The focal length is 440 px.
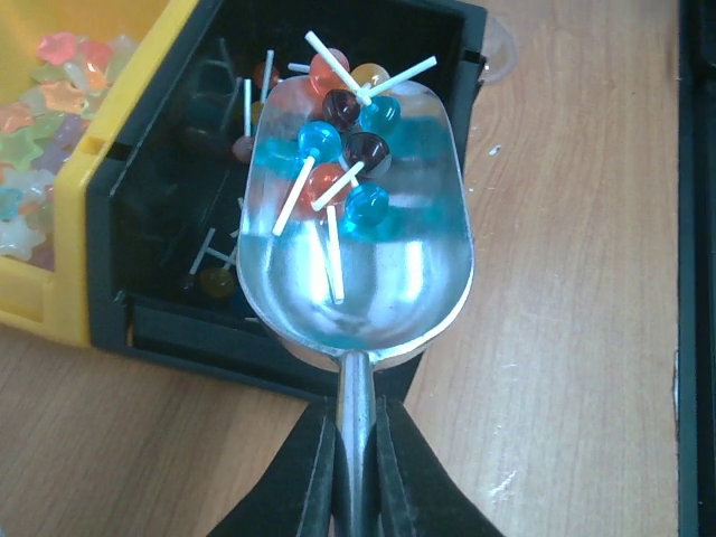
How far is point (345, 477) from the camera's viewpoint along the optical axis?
7.2cm

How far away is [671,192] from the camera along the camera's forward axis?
26.7cm

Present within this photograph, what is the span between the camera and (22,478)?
0.17 m

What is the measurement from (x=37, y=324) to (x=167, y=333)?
0.161 ft

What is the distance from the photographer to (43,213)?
7.96 inches

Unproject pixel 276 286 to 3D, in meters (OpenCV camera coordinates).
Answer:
(-0.019, 0.004, 0.111)

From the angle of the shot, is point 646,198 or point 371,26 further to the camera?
point 646,198

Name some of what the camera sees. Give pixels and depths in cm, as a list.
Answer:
- silver metal scoop [356, 252]: 12.9 cm
- handle [356, 448]: 7.6 cm

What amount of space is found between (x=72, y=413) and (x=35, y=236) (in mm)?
82

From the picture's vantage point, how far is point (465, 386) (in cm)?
20.4

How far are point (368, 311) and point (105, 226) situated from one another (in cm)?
9.2

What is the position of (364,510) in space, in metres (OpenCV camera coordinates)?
(0.002, 0.038, 0.069)

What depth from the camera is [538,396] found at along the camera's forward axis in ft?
0.67

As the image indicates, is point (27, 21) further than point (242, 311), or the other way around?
point (27, 21)

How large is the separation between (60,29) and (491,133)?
26.0cm

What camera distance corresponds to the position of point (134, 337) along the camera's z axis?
162mm

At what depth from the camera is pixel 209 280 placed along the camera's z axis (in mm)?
199

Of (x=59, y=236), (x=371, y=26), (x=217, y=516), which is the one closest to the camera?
(x=59, y=236)
